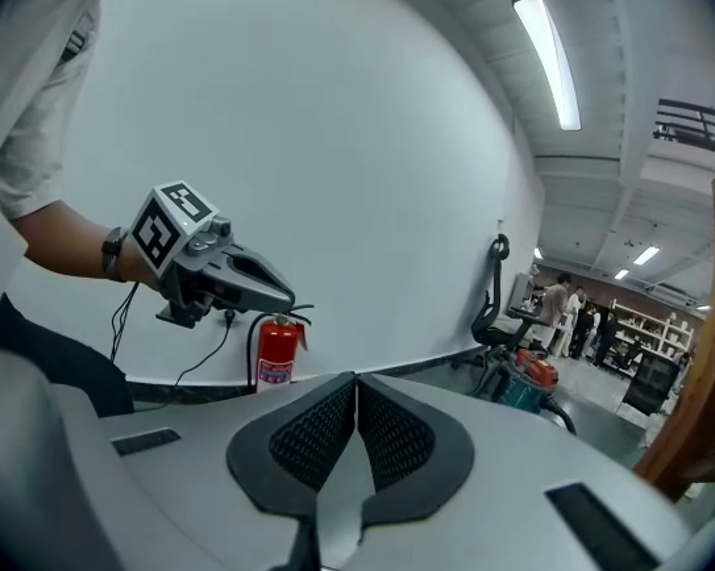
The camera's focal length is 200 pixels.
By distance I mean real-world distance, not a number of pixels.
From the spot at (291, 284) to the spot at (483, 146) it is 157.6 cm.
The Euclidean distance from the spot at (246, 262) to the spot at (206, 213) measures 8.0 cm.
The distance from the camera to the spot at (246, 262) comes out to 24.2 cm.
